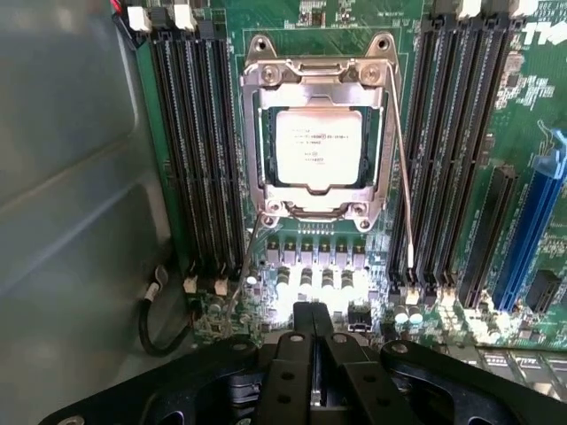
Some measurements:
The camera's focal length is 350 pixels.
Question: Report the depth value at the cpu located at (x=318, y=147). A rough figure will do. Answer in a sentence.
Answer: The distance between the lens and the cpu located at (x=318, y=147) is 178 mm.

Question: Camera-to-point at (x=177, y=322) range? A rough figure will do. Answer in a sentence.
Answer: The point at (x=177, y=322) lies at roughly 241 mm from the camera.

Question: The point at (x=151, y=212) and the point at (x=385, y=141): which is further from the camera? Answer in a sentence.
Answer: For the point at (x=151, y=212) versus the point at (x=385, y=141), the deeper object is the point at (x=151, y=212).

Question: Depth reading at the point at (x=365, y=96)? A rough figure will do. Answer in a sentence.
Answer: The distance between the lens and the point at (x=365, y=96) is 164 mm.

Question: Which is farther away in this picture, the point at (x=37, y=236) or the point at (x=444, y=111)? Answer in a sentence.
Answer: Given the point at (x=37, y=236) and the point at (x=444, y=111), the farther one from the lens is the point at (x=444, y=111).

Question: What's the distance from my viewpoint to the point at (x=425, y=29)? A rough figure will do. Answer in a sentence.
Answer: The point at (x=425, y=29) has a depth from the camera of 151 mm.

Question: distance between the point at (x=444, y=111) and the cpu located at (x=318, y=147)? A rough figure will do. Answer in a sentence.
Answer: The segment joining the point at (x=444, y=111) and the cpu located at (x=318, y=147) has a length of 63 mm.

